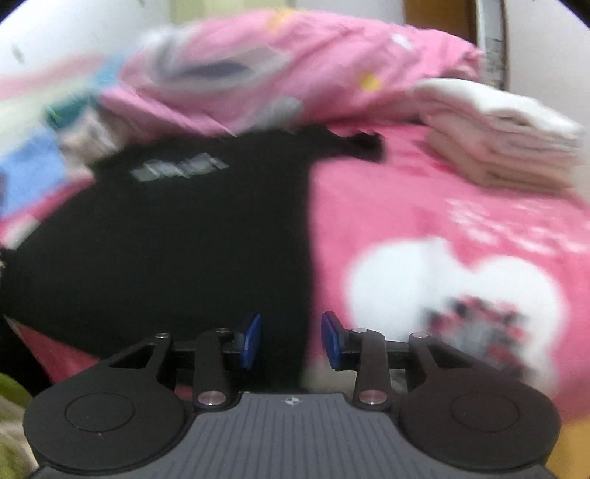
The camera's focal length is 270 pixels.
The distance from the camera to the point at 498,272 is 18 cm.
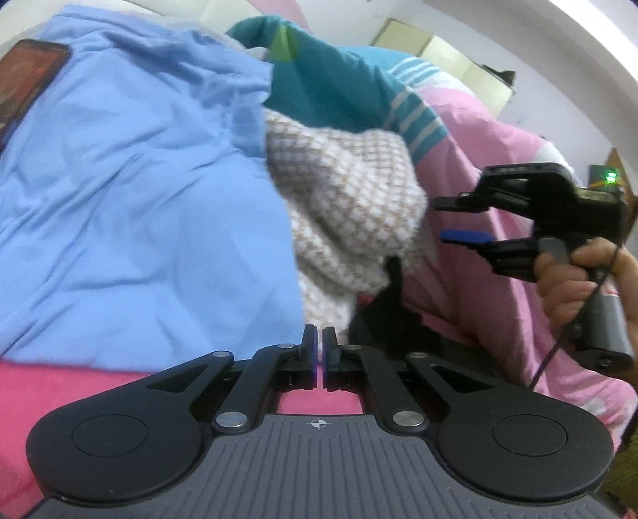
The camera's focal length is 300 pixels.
The distance from the camera to the point at 310,162 is 22 cm.
